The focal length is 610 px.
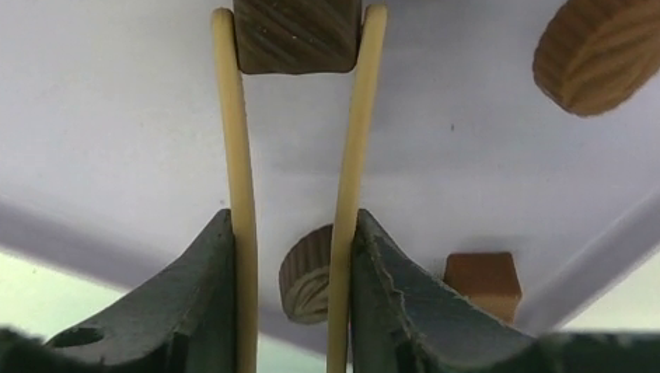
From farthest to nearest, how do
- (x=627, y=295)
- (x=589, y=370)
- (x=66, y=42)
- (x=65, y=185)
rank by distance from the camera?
(x=627, y=295), (x=65, y=185), (x=66, y=42), (x=589, y=370)

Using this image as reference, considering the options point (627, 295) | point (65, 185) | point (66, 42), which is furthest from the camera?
point (627, 295)

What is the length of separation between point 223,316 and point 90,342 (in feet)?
0.096

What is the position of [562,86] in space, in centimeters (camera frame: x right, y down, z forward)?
(5.4, -2.4, 14.3)

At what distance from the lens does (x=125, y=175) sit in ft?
0.547

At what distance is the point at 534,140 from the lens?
6.65 inches

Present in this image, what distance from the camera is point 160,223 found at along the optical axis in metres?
0.179

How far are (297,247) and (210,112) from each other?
5.3 cm

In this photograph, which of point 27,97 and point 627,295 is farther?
point 627,295

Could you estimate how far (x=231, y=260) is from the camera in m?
0.114

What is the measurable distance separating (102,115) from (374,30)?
3.07 inches

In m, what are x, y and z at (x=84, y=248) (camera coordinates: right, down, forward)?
(-0.073, 0.019, 0.178)

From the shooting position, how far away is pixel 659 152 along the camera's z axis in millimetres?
174

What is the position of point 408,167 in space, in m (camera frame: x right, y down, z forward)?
(0.022, -0.006, 0.172)

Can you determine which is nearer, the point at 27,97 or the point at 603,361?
the point at 603,361

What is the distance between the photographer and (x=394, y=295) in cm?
9.2

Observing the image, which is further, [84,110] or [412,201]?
[412,201]

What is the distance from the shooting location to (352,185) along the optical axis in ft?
0.415

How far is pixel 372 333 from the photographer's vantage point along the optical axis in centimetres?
8.5

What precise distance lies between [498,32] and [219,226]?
8.1cm

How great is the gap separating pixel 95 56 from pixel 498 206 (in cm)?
12.0

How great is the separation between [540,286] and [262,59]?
13.7 cm

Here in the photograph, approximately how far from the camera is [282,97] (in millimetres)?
154
